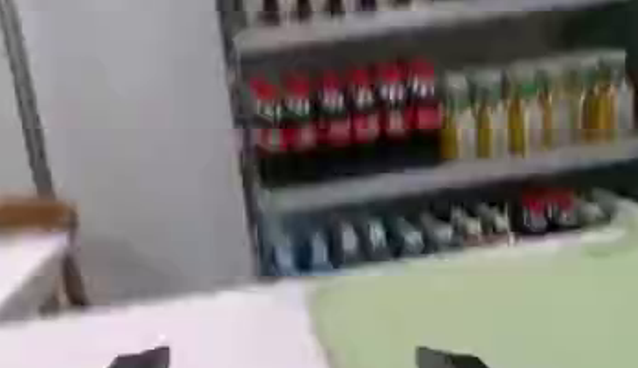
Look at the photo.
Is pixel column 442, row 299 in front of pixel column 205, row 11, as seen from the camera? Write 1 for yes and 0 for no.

1

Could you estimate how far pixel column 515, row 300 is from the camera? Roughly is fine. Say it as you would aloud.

Fifty-four centimetres.

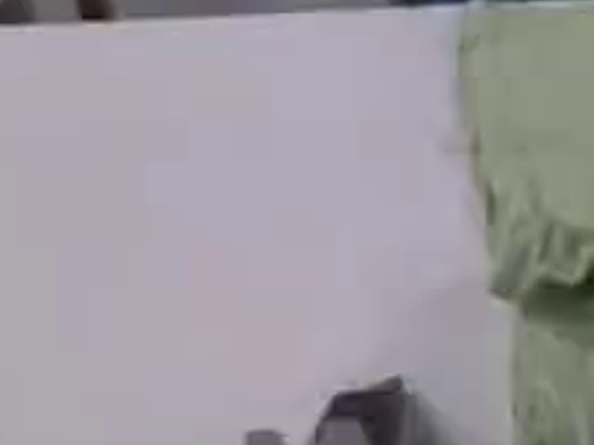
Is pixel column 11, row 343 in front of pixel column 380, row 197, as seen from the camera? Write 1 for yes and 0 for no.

1

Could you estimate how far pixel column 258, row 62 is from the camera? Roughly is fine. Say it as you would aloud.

Forty-four centimetres.

